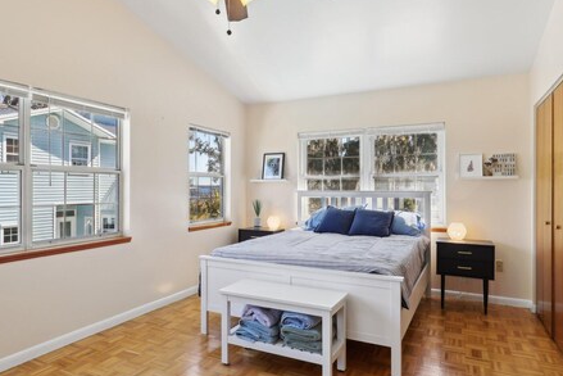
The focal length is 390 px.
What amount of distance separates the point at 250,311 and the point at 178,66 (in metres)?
2.78

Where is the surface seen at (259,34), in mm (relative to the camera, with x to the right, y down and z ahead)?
(-223, -1511, 3787)

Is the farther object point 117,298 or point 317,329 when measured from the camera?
point 117,298

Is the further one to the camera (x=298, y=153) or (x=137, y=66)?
(x=298, y=153)

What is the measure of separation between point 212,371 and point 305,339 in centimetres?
68

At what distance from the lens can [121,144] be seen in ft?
11.8

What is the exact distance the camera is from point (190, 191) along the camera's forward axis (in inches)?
178

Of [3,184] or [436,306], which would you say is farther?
[436,306]

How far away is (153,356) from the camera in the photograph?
111 inches

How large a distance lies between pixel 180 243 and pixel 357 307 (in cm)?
224

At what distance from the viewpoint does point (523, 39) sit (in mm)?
3609

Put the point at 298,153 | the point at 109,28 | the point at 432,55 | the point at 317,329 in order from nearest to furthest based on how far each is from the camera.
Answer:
the point at 317,329
the point at 109,28
the point at 432,55
the point at 298,153

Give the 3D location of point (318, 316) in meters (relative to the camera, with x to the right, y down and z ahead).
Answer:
(0.23, 0.82, 2.50)

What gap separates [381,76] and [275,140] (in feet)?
5.46

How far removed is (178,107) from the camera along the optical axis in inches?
166

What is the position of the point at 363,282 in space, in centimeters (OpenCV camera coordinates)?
(55, 65, 270)

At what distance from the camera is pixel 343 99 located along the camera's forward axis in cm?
499

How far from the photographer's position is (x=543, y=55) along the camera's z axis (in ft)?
11.6

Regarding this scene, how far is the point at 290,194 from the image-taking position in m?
5.31

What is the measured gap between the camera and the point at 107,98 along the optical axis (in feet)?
11.0

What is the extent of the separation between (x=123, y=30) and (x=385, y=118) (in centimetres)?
306

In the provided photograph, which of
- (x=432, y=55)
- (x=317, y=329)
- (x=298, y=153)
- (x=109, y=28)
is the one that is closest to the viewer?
(x=317, y=329)

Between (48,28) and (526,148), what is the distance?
4.55 m
